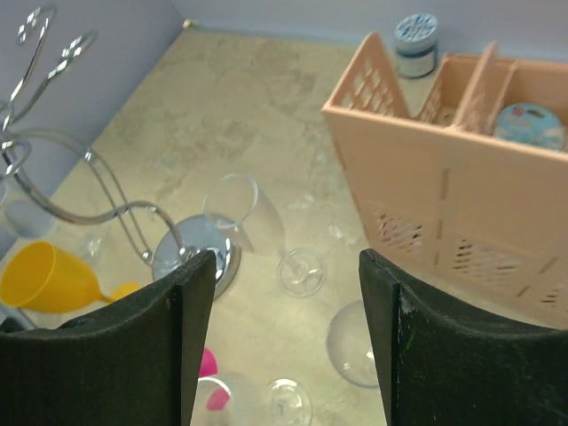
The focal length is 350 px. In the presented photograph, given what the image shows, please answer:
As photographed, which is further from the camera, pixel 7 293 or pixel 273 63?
pixel 273 63

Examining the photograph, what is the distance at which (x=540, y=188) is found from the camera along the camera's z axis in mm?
189

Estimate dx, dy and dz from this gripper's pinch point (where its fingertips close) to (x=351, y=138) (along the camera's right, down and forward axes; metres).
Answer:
(0.044, -0.070, 0.090)

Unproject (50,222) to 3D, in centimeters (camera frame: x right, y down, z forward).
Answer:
(-37.9, 0.7, 54.5)

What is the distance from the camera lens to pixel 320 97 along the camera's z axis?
610 millimetres

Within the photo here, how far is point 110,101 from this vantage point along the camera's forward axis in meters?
0.815

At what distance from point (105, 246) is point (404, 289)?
639 mm

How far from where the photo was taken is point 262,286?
488mm

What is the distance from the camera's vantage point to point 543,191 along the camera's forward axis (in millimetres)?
190

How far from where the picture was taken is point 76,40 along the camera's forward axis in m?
0.712

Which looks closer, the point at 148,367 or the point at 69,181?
the point at 148,367

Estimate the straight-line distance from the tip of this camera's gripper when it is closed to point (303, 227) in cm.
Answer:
35.8

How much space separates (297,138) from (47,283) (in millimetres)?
406

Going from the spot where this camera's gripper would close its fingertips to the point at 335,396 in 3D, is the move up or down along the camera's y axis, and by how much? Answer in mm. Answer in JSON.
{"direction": "down", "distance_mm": 189}

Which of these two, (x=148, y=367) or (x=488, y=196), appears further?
(x=488, y=196)

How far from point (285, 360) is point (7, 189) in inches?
17.63

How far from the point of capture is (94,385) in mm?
60

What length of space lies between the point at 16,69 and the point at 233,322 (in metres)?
0.637

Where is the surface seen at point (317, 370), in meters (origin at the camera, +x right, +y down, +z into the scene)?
(0.033, 0.183, 0.416)

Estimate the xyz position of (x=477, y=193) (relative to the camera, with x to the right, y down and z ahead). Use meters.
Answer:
(0.121, -0.016, 0.222)

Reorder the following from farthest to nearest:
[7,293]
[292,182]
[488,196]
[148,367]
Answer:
[292,182]
[7,293]
[488,196]
[148,367]

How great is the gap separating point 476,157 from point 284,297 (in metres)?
0.330

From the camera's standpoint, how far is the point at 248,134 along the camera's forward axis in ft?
2.056

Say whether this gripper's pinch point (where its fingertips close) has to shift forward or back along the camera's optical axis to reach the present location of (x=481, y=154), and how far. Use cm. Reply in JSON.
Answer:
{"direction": "forward", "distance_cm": 4.0}

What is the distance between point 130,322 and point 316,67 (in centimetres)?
65.3

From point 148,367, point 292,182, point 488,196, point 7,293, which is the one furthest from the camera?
point 292,182

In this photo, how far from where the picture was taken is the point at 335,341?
0.424m
